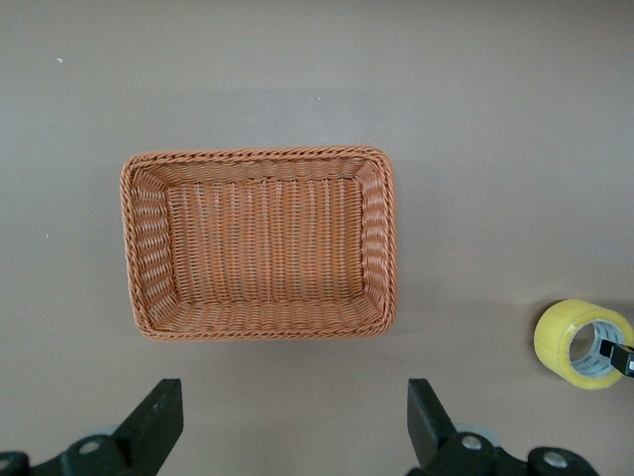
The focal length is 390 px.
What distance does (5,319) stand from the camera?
56.8 cm

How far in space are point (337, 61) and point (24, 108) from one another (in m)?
0.440

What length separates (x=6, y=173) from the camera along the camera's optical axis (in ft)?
1.775

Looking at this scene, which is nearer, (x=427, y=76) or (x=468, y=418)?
(x=427, y=76)

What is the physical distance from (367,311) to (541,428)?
1.141ft

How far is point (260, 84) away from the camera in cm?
52.7

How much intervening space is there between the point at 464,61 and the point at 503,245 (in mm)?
263

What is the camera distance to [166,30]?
0.518 metres

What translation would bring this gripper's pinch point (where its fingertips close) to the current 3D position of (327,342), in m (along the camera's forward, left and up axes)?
(0.407, -0.021, -0.087)

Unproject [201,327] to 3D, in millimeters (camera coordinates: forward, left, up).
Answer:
(510, 158, -114)

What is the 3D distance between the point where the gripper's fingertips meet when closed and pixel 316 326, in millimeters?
346

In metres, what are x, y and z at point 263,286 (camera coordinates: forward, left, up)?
(0.559, 0.083, -0.064)

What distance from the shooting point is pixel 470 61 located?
0.523 m

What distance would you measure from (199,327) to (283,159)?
0.248m

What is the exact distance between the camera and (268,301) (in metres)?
0.561

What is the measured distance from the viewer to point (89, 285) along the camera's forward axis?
562mm

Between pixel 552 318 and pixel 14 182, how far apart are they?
78.7cm

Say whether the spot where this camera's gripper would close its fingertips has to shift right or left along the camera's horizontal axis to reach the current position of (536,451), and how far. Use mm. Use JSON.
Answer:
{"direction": "right", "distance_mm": 67}

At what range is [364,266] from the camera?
55.1 cm

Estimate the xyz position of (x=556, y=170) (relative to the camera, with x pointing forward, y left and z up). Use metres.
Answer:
(0.541, -0.335, 0.103)

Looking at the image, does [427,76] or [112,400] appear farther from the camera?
[112,400]

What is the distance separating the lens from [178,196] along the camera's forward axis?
54.1 centimetres

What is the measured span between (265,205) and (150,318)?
217mm

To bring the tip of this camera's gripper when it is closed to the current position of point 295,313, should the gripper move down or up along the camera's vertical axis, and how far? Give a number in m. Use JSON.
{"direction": "down", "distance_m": 0.037}
